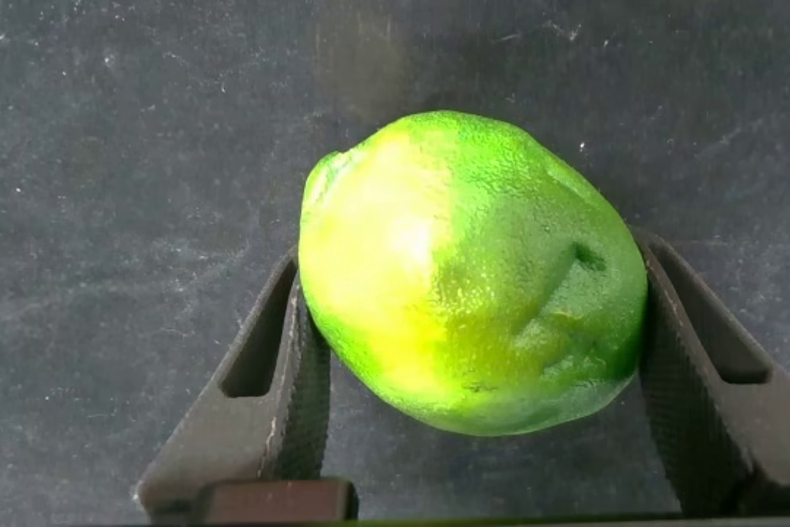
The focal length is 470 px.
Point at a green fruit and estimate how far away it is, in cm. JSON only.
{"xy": [474, 265], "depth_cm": 7.4}
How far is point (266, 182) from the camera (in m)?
0.12
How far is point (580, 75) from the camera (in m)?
0.12
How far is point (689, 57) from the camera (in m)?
0.12
